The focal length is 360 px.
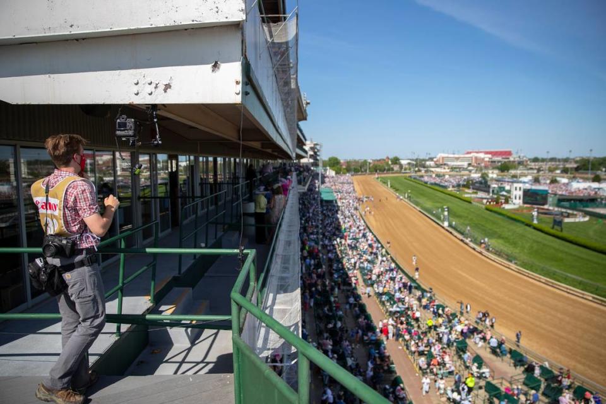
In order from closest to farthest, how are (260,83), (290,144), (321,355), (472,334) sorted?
1. (321,355)
2. (260,83)
3. (290,144)
4. (472,334)

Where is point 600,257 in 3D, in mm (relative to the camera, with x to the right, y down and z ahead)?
(26411, 4912, 32031)

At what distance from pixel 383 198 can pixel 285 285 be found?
228 feet

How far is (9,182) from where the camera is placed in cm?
430

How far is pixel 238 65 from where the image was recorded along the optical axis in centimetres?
300

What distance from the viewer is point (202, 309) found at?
17.1 feet

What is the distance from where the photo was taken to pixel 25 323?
400 centimetres

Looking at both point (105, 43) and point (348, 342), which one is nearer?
point (105, 43)

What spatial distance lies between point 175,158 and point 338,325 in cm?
937

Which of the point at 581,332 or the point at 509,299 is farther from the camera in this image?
the point at 509,299

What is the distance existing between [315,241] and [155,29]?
22740 millimetres

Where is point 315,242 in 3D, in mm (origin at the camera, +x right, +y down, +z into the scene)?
(904, 2799, 25156)

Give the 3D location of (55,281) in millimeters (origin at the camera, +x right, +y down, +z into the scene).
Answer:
(-1611, 516, 2348)

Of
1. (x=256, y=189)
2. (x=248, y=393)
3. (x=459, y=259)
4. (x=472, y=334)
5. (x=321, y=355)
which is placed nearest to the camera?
(x=321, y=355)

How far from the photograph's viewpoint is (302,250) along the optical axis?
19109 mm

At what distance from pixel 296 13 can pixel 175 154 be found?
5728 millimetres

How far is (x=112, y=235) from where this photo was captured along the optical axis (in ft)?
22.0

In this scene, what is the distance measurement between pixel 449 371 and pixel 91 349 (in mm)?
13970

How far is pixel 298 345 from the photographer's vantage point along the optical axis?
1.32m

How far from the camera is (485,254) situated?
33.0 m

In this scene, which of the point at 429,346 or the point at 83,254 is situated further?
the point at 429,346

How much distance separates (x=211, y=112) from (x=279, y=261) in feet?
10.8

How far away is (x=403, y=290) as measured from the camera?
21.6m
